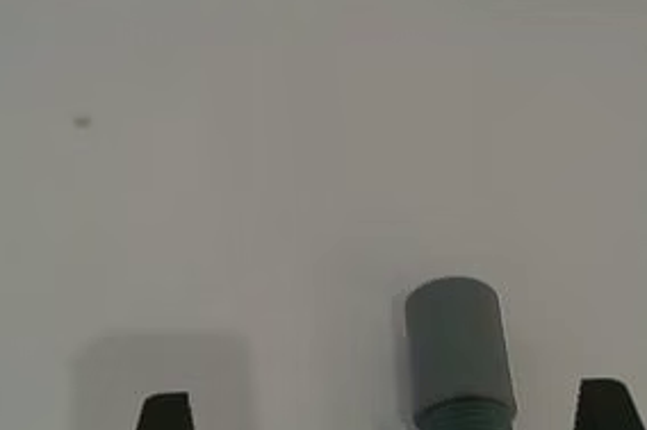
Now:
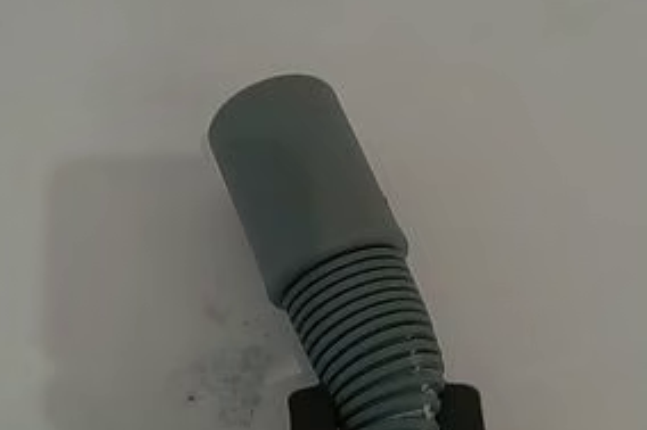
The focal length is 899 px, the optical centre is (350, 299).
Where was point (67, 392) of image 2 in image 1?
out of view
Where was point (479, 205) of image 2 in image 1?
[572, 375]
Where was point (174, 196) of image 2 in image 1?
[353, 346]
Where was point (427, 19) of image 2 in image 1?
[541, 237]
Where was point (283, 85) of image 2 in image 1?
[446, 277]
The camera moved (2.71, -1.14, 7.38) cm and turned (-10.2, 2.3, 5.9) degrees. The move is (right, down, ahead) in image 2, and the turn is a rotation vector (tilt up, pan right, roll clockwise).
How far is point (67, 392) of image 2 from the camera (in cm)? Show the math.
Match in image 1: out of view, so can't triangulate
Depth by eye ≈ 17.6 cm
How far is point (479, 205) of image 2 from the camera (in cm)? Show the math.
Match in image 1: (572, 375)
Lens distortion: small
With the camera's turn undone = (572, 375) rotated by (10.2, -2.3, -5.9) degrees = (533, 194)
Shift in x = 533 − 479 = 54 px
Pixels from centre = 533 − 350 = 183 px
Depth = (focal length × move right − pixels from centre × move ahead) / shift = (899 × 2.71 − 183 × 7.38) / 54 = (2436.29 − 1350.54) / 54 = 1085.75 / 54 = 20.1 cm
